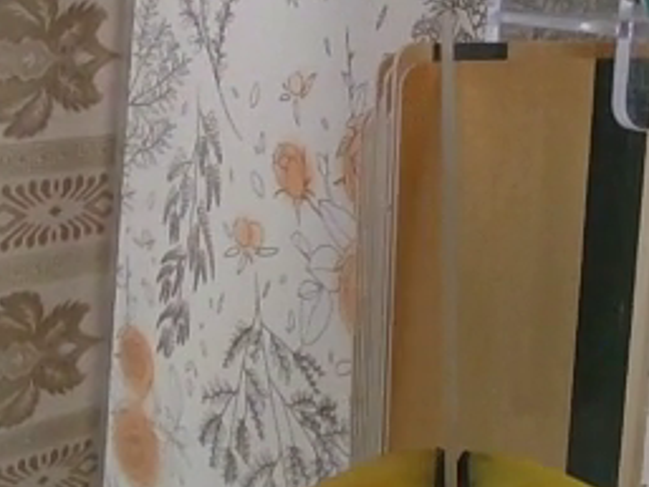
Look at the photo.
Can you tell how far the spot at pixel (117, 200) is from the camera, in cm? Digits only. 47.5
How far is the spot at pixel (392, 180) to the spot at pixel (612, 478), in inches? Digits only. 2.6
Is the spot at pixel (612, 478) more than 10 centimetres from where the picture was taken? Yes
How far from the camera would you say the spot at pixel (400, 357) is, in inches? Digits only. 5.4
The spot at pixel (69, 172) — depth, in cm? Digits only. 45.4
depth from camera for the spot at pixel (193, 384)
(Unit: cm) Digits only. 40.6
